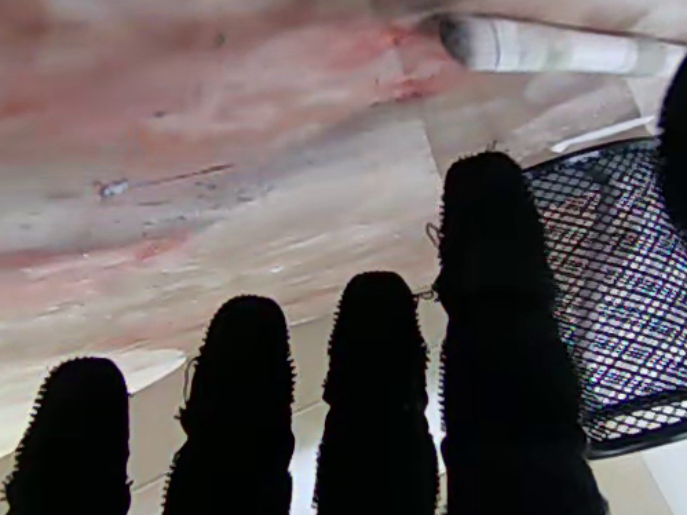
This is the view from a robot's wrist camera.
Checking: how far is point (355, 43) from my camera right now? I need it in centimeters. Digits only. 12.5
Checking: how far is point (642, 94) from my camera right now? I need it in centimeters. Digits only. 21.8
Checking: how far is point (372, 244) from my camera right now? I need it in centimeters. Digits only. 34.1
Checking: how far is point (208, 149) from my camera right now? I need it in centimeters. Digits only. 15.7
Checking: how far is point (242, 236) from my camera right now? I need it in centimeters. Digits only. 25.1
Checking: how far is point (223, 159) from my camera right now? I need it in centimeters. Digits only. 16.6
